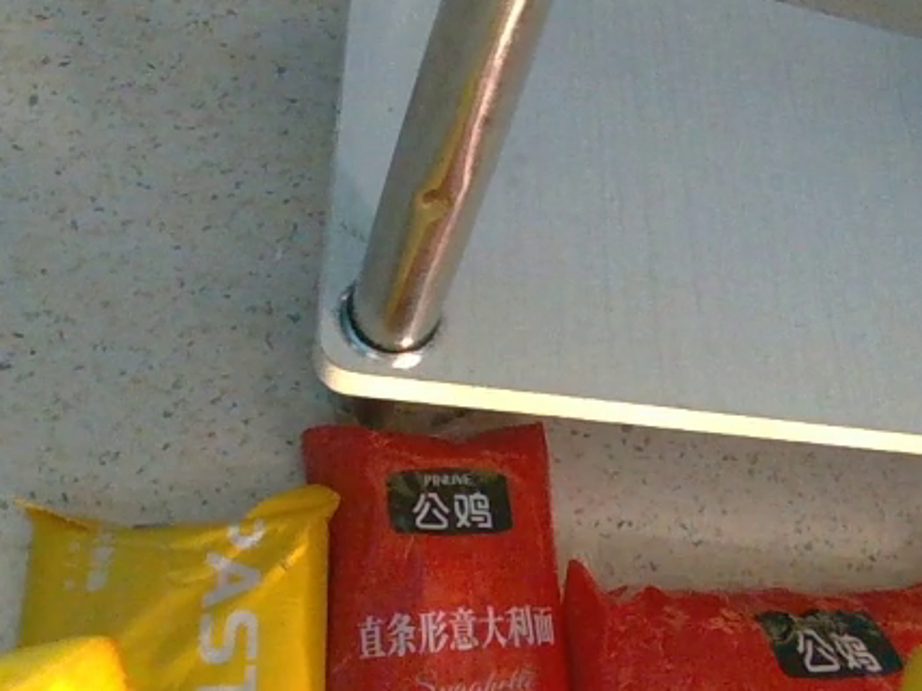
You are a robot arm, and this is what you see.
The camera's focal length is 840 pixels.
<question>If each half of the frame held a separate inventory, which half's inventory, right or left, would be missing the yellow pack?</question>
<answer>right</answer>
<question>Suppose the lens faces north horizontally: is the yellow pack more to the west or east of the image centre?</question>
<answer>west</answer>
